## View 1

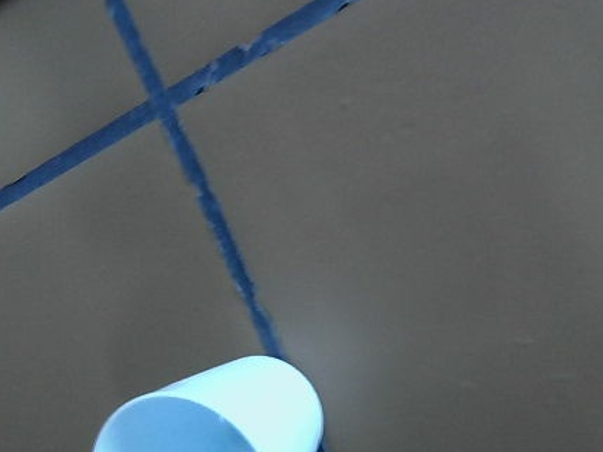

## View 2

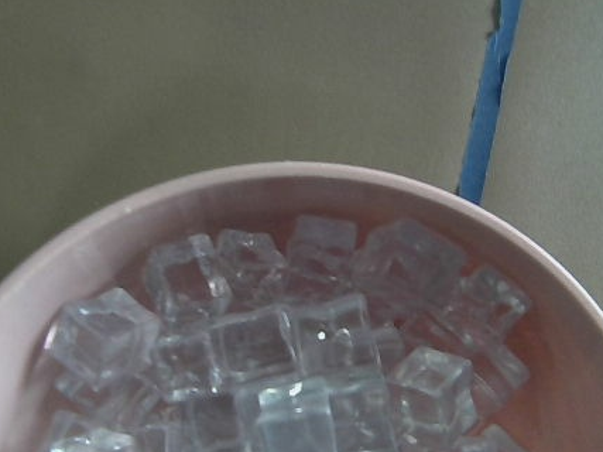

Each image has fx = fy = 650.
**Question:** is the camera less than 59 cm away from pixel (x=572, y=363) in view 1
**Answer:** Yep

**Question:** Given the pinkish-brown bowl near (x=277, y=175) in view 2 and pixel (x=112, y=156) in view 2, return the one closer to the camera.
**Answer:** The pinkish-brown bowl near (x=277, y=175) in view 2

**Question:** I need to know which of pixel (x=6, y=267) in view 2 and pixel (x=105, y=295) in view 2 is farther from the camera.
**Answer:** Pixel (x=6, y=267) in view 2

